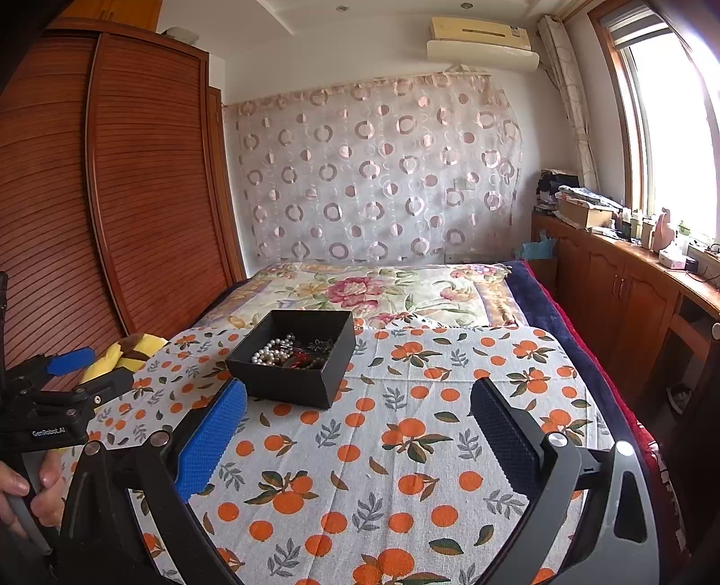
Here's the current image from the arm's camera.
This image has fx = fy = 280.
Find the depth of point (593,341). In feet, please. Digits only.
3.7
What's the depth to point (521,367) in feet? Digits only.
1.0
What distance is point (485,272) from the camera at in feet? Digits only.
4.3
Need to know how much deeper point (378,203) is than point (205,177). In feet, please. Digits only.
3.0
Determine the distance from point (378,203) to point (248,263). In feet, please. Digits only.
4.2
